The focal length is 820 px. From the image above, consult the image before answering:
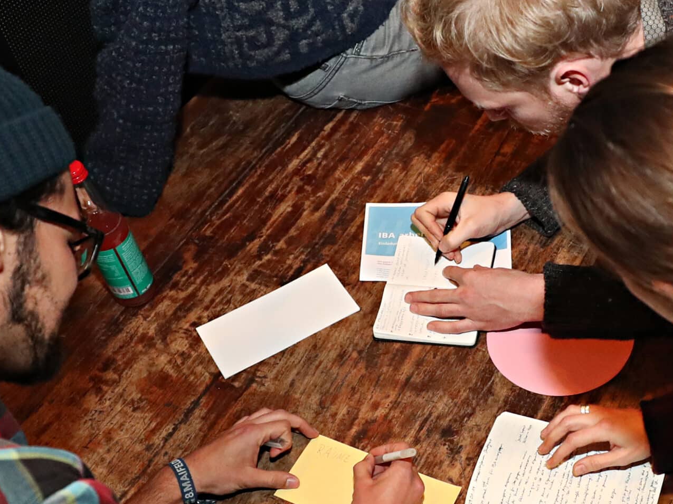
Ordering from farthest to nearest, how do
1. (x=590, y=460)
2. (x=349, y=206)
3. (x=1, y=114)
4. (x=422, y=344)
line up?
(x=349, y=206)
(x=422, y=344)
(x=590, y=460)
(x=1, y=114)

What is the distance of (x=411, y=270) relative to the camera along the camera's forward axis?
1.64 meters

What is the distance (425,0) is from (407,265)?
51cm

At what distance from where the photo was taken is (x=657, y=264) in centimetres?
90

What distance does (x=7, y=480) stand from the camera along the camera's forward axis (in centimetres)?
83

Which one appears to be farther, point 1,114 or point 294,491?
point 294,491

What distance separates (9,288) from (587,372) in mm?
945

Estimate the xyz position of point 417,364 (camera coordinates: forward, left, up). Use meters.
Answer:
(1.49, -0.15, -0.21)

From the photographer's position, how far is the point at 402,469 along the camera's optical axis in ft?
4.25

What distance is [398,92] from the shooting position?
208 centimetres

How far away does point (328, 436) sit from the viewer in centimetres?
141

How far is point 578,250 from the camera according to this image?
1615 millimetres

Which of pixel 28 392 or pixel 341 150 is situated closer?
pixel 28 392

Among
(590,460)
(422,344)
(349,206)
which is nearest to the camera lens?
(590,460)

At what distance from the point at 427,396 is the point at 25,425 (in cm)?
76

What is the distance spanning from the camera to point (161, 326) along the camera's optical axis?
166 cm

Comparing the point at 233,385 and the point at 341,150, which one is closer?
the point at 233,385

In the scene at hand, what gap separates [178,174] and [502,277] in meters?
0.88

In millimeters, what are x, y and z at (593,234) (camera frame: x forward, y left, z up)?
(944, -298, 20)

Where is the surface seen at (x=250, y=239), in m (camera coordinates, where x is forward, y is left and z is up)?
(1.79, 0.19, 0.03)

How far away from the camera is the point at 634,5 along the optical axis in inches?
56.0

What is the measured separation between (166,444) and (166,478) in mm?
123

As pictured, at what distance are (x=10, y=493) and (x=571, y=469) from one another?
2.81ft
